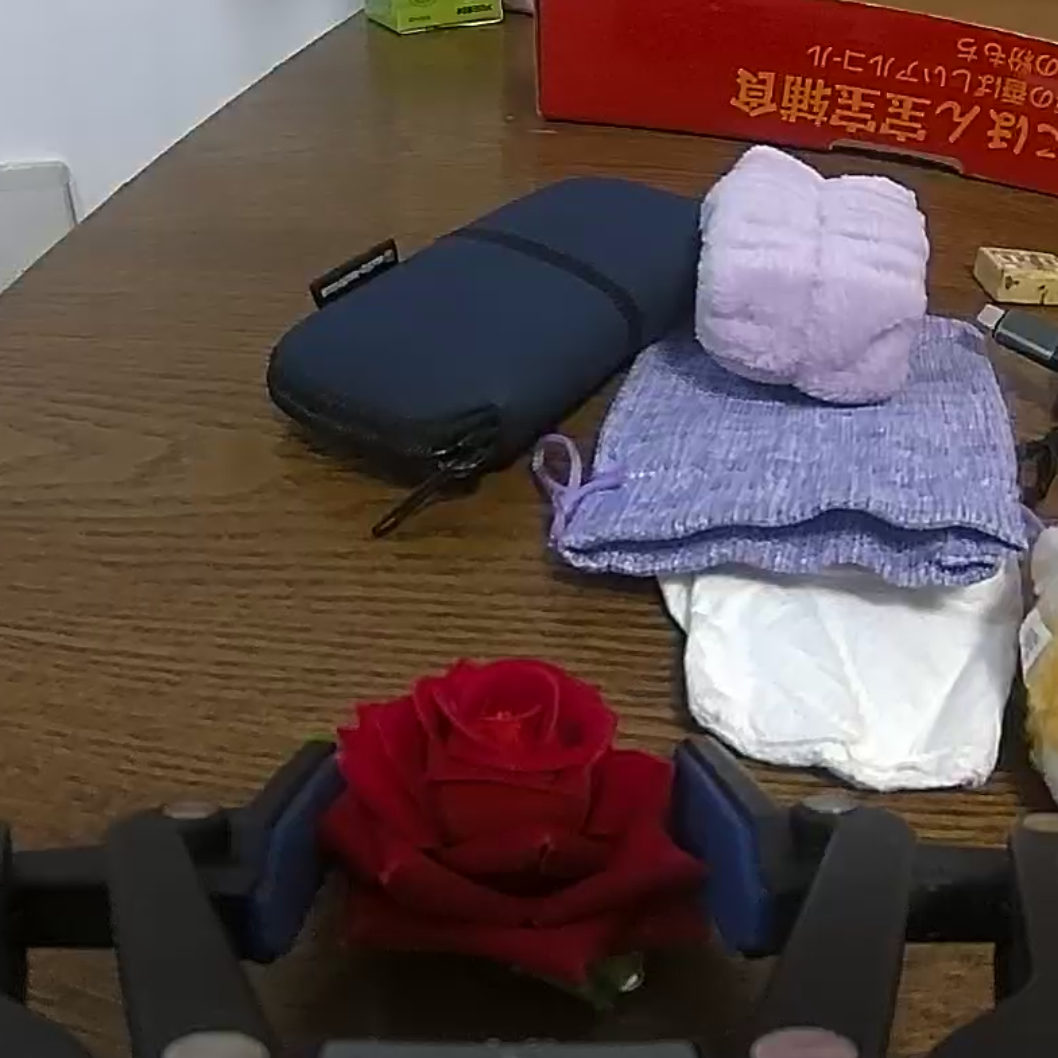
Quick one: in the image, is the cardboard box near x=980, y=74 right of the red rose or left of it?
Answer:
right
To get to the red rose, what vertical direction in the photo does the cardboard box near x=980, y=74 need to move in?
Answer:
down
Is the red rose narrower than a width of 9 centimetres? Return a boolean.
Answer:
True
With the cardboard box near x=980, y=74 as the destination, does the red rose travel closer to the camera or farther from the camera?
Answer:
farther
